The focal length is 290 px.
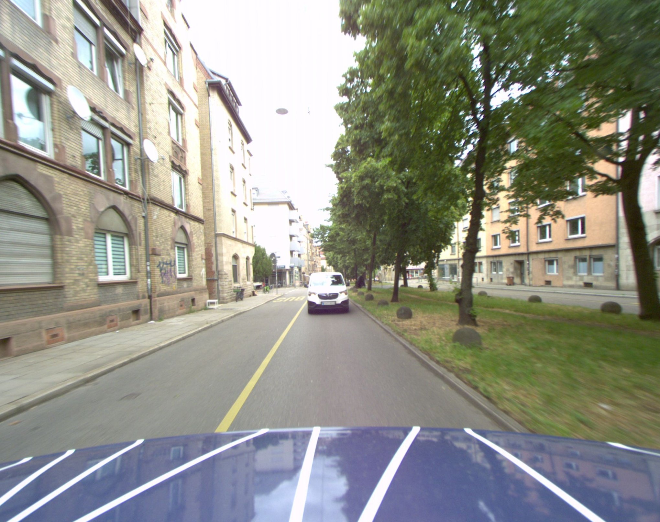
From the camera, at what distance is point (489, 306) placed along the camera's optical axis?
40.8 feet

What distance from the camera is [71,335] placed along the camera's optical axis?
7379 millimetres

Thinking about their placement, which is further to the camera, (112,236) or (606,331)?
(112,236)

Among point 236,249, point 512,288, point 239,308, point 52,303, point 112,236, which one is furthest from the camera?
point 512,288

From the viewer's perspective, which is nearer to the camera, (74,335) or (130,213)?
(74,335)

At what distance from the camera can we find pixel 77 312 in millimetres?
7717

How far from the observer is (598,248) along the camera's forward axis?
67.6 feet

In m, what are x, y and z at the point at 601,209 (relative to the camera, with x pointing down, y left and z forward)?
(-3.26, -17.69, 20.45)

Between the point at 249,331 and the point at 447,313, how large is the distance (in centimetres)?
709

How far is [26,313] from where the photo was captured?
6.35 metres

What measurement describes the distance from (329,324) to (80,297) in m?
7.61

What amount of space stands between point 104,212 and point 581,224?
28.2 meters

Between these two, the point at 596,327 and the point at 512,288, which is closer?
the point at 596,327

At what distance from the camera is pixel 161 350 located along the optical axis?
7.09 m

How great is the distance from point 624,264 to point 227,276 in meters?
25.0

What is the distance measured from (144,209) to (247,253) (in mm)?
14409

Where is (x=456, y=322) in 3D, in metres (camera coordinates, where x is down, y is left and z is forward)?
(1.88, -3.78, 9.00)

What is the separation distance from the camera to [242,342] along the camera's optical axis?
7.87 meters

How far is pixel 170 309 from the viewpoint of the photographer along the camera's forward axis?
477 inches

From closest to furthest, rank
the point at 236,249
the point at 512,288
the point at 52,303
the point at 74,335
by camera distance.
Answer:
the point at 52,303 → the point at 74,335 → the point at 236,249 → the point at 512,288

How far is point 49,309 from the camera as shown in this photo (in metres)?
6.90

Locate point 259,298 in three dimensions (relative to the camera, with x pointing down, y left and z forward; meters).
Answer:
(3.14, 5.95, 23.96)

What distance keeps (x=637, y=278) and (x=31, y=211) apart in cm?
1542
